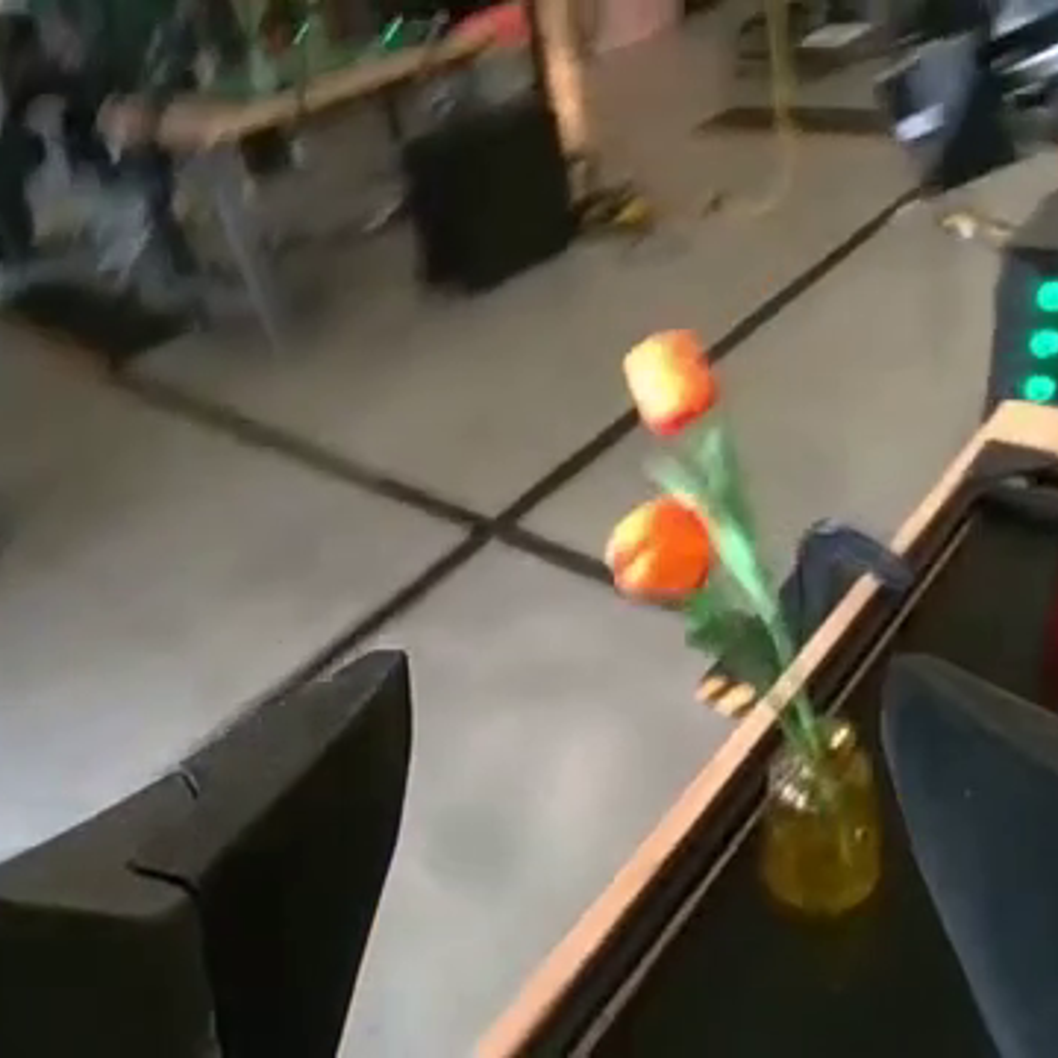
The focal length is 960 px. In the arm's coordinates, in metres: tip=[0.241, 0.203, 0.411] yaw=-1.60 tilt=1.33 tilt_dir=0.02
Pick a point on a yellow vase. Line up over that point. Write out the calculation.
Yellow vase: at (821, 830)
Going straight down, the gripper lands: below the image
Error right in the image: about 0.061 m
Error up in the image: about 0.253 m
Image right, in the arm's axes = (cos(yaw), sin(yaw)) = (cos(-1.60), sin(-1.60)) = (-0.029, -1.000)
Image up, in the arm's axes = (-sin(yaw), cos(yaw)) = (1.000, -0.029)
Move = error right * image right + error up * image up = 0.061 * (-0.029, -1.000) + 0.253 * (1.000, -0.029) = (0.251, -0.068) m
Goal = tip + move = (0.241, 0.203) + (0.251, -0.068) = (0.492, 0.135) m
Length of the move = sqrt(0.251^2 + (-0.068)^2) = 0.260 m
Lined up before moving (within 0.02 m)? 0.260 >= 0.02, so no
